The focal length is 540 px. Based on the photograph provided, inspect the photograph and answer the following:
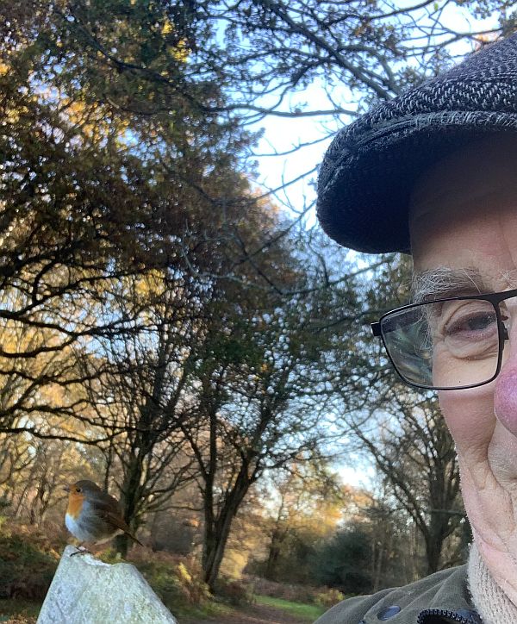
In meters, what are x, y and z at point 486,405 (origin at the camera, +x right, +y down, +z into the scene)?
(0.32, 0.13, 0.75)

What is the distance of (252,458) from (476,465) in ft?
27.0

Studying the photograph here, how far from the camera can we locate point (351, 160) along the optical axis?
0.75 meters

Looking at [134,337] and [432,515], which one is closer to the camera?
[134,337]

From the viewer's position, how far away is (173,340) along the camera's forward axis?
6.72 m

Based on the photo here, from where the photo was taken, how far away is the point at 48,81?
4.53 metres

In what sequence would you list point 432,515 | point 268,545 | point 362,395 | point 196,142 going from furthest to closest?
point 268,545 > point 432,515 > point 362,395 > point 196,142

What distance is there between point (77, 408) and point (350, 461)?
14.2ft

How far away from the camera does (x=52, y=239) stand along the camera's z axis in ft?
20.6

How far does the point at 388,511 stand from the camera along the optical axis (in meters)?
9.52

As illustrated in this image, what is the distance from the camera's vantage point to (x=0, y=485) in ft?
41.5

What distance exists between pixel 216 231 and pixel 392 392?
2.64 metres

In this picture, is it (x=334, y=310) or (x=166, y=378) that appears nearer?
(x=334, y=310)

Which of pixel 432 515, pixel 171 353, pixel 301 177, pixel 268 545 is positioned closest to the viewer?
pixel 301 177

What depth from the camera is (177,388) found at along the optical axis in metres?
7.06

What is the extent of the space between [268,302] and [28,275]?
326cm

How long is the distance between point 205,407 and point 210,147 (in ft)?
12.4

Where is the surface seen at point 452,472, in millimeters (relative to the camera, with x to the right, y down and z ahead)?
(2470, 2043, 6879)

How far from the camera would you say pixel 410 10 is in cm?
371

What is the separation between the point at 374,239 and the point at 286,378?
16.6 feet

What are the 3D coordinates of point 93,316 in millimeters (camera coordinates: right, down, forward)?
(-2189, 63, 7180)

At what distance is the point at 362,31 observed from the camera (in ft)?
13.0

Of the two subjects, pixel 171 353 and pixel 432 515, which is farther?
pixel 432 515
